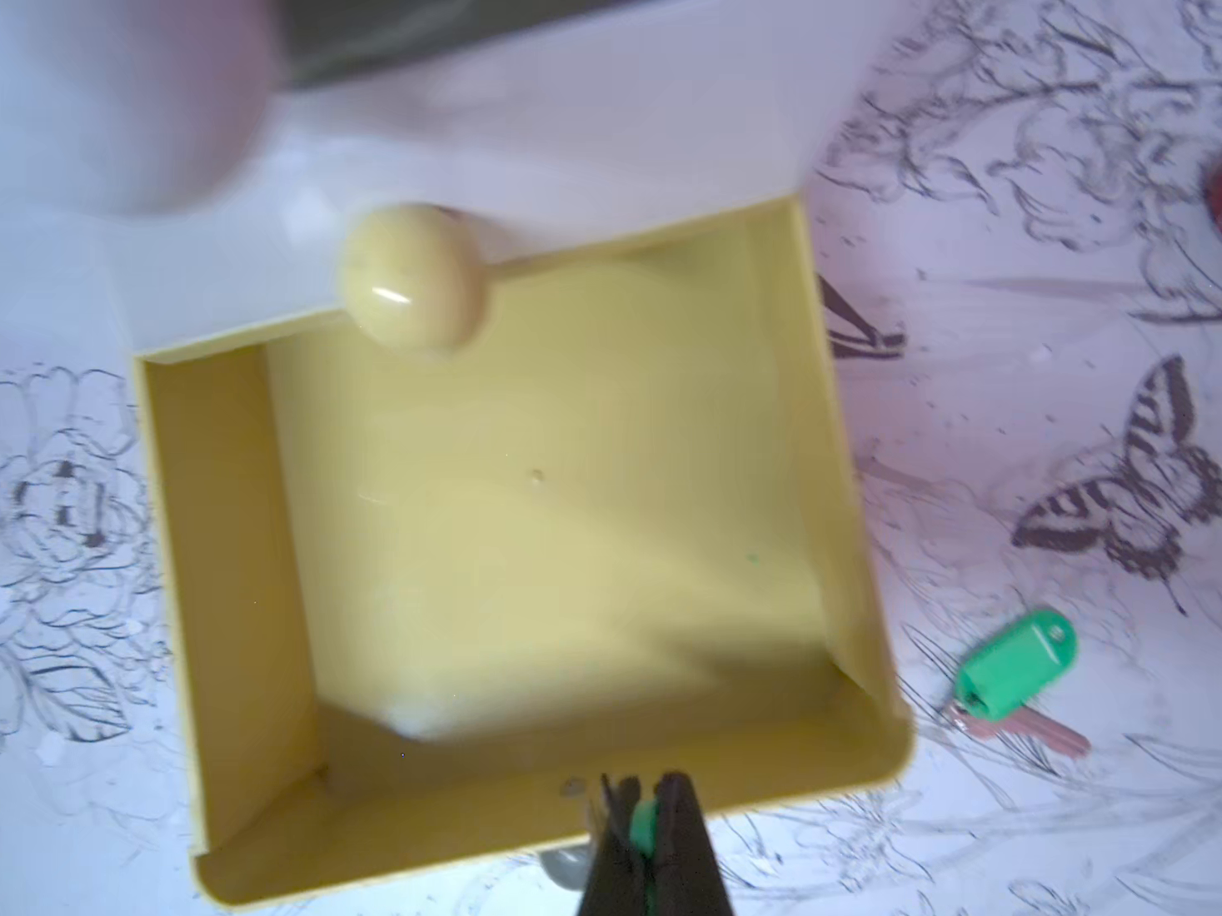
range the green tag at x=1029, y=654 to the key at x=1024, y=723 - 24 mm
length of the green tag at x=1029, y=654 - 49 mm
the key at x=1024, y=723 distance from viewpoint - 204 mm
